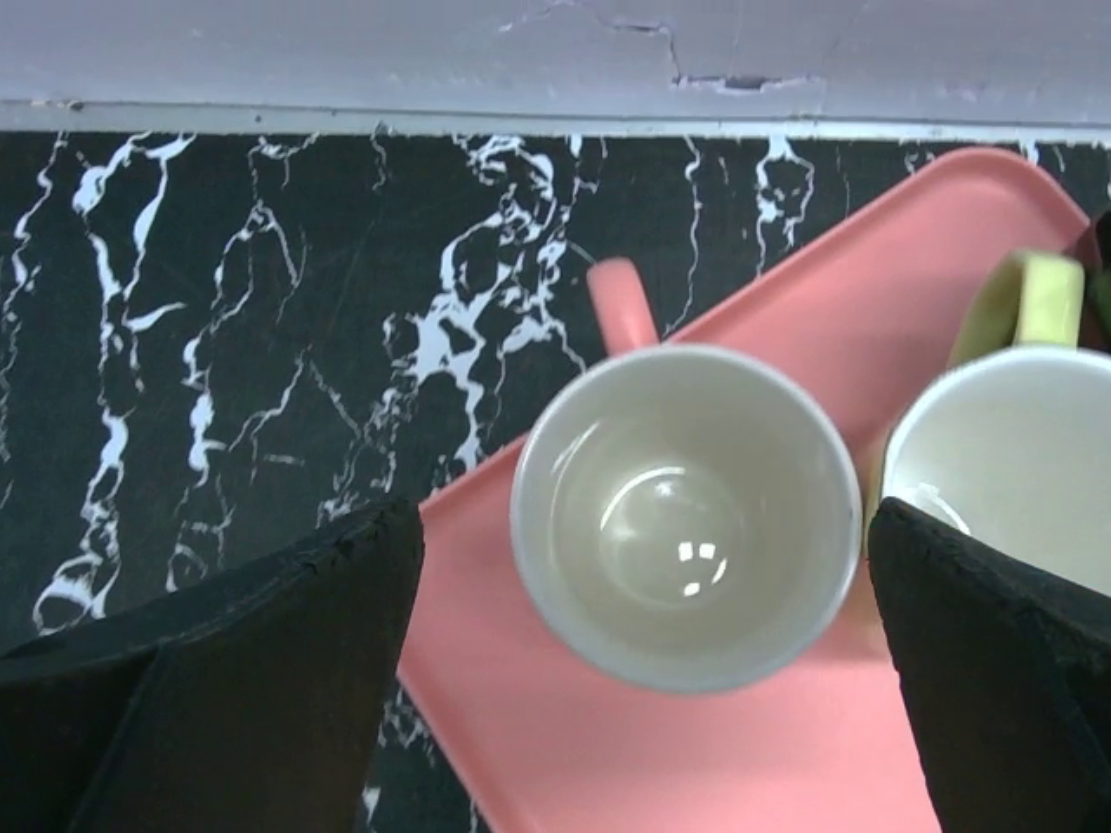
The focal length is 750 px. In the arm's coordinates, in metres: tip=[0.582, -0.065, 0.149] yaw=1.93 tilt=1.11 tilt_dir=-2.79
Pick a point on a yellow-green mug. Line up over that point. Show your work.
Yellow-green mug: at (1061, 486)
Going straight down, the gripper lands at: (644, 551)
Offset right in the picture ≈ 0.105 m
Offset up in the picture ≈ 0.011 m
Picture right, in the arm's axes = (cos(yaw), sin(yaw)) = (cos(1.93), sin(1.93)) = (-0.352, 0.936)
Picture up, in the arm's axes = (-sin(yaw), cos(yaw)) = (-0.936, -0.352)
Move = offset right * picture right + offset up * picture up = 0.105 * (-0.352, 0.936) + 0.011 * (-0.936, -0.352) = (-0.047, 0.094) m
New position = tip + move = (0.582, -0.065) + (-0.047, 0.094) = (0.535, 0.029) m
Distance to move = sqrt((-0.047)^2 + 0.094^2) = 0.105 m
Lined up already (within 0.02 m)? 0.105 >= 0.02, so no
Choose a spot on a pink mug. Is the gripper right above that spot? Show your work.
Pink mug: at (684, 573)
Going straight down, the gripper lands at: (644, 551)
Offset right in the picture ≈ 0.014 m
Offset up in the picture ≈ -0.007 m
Picture right, in the arm's axes = (cos(yaw), sin(yaw)) = (cos(1.93), sin(1.93)) = (-0.352, 0.936)
Picture up, in the arm's axes = (-sin(yaw), cos(yaw)) = (-0.936, -0.352)
Move = offset right * picture right + offset up * picture up = 0.014 * (-0.352, 0.936) + (-0.007) * (-0.936, -0.352) = (0.002, 0.016) m
New position = tip + move = (0.582, -0.065) + (0.002, 0.016) = (0.584, -0.049) m
Distance to move = sqrt(0.002^2 + 0.016^2) = 0.016 m
Lined up (within 0.02 m)? 0.016 < 0.02, so yes
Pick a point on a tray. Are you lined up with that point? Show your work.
Tray: at (834, 328)
Going straight down, the gripper lands at: (644, 551)
Offset right in the picture ≈ 0.074 m
Offset up in the picture ≈ 0.086 m
Picture right, in the arm's axes = (cos(yaw), sin(yaw)) = (cos(1.93), sin(1.93)) = (-0.352, 0.936)
Picture up, in the arm's axes = (-sin(yaw), cos(yaw)) = (-0.936, -0.352)
Move = offset right * picture right + offset up * picture up = 0.074 * (-0.352, 0.936) + 0.086 * (-0.936, -0.352) = (-0.107, 0.039) m
New position = tip + move = (0.582, -0.065) + (-0.107, 0.039) = (0.475, -0.026) m
Distance to move = sqrt((-0.107)^2 + 0.039^2) = 0.114 m
Lined up (within 0.02 m)? 0.114 >= 0.02, so no
